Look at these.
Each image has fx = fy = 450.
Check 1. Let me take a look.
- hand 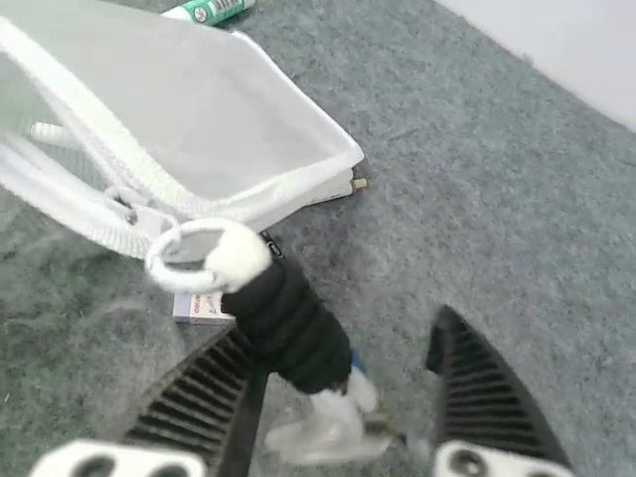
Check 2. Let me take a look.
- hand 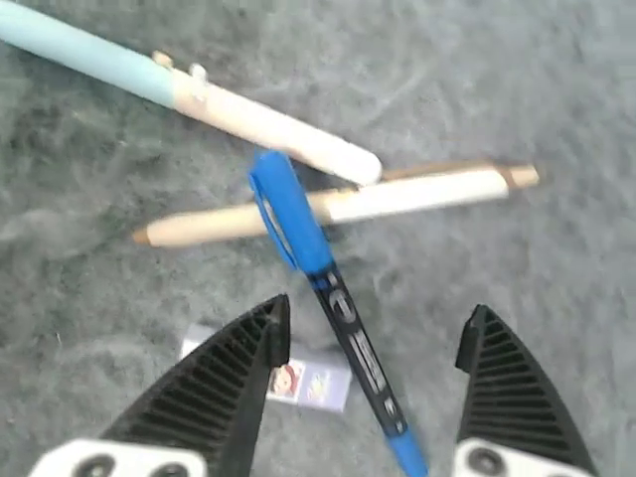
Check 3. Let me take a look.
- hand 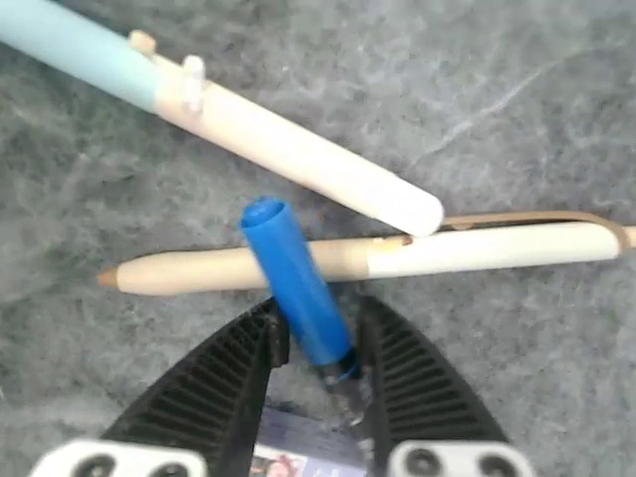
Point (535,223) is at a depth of 12.1 cm.
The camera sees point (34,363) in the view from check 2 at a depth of 16.3 cm.
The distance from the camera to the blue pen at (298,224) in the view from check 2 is 14.3 cm.
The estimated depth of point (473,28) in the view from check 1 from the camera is 38.7 cm.
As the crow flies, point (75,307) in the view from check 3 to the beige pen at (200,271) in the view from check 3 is 3.9 cm.
